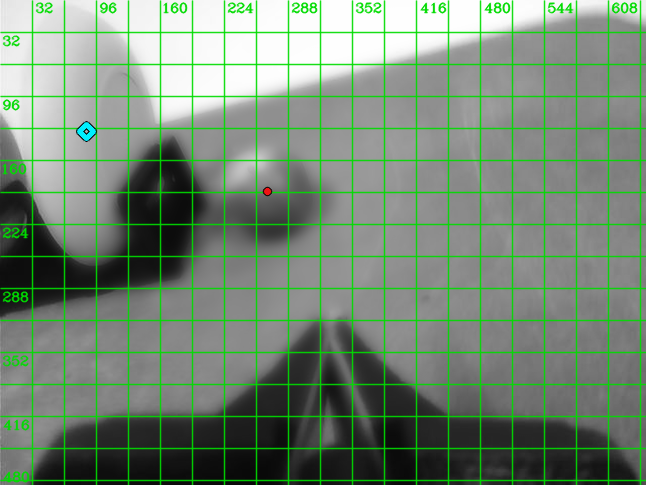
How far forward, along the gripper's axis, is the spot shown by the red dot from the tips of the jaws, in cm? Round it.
22 cm from the fingertips.
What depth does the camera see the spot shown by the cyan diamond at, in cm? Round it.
Estimated at 30 cm.
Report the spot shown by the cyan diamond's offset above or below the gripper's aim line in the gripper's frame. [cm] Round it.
Should be 3 cm up.
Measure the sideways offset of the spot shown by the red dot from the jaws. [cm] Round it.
It comes to 5 cm left.
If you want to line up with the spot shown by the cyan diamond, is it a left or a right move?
Easy: left.
